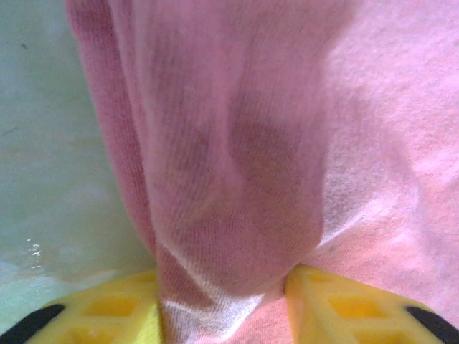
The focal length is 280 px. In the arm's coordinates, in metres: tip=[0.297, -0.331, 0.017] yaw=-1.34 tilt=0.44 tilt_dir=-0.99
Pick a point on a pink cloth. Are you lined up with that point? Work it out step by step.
Pink cloth: pixel (281, 132)
Where the gripper would land: (232, 259)
Error right in the picture: about 0.004 m
Error up in the picture: about 0.046 m
Picture right, in the arm's axes = (cos(yaw), sin(yaw)) = (cos(-1.34), sin(-1.34)) = (0.229, -0.973)
Picture up, in the arm's axes = (-sin(yaw), cos(yaw)) = (0.973, 0.229)
Move = error right * picture right + error up * picture up = 0.004 * (0.229, -0.973) + 0.046 * (0.973, 0.229) = (0.046, 0.007) m
New position = tip + move = (0.297, -0.331) + (0.046, 0.007) = (0.343, -0.324) m
Distance to move = sqrt(0.046^2 + 0.007^2) = 0.047 m
Lined up (within 0.02 m)? 0.047 >= 0.02, so no
